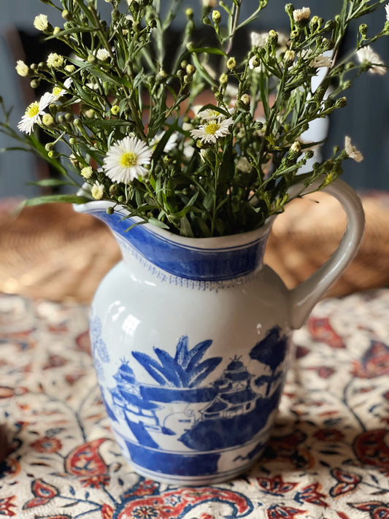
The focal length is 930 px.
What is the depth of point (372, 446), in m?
0.72
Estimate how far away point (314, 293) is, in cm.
67.3
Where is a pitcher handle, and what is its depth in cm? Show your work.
Location: (337, 258)
Endpoints: (298, 328), (356, 193)
Span in pixels = √((356 − 298)² + (328 − 193)²) = 147 px
True span ≈ 10.6 cm
Distance = focal length × true span ÷ span in pixels = 930 × 10.6 ÷ 147 = 67.1 cm
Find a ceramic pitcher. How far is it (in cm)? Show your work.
Location: (198, 342)
Endpoints: (144, 474), (336, 180)
Span in pixels = √((336 − 144)² + (474 − 180)²) = 351 px
True span ≈ 24.3 cm
Distance = focal length × true span ÷ span in pixels = 930 × 24.3 ÷ 351 = 64.4 cm
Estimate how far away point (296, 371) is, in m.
0.83
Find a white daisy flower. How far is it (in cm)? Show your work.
Location: (127, 160)
Endpoints: (107, 176), (145, 144)
Span in pixels = √((145 − 107)² + (176 − 144)²) = 50 px
True span ≈ 2.9 cm
Distance = focal length × true span ÷ span in pixels = 930 × 2.9 ÷ 50 = 53.9 cm
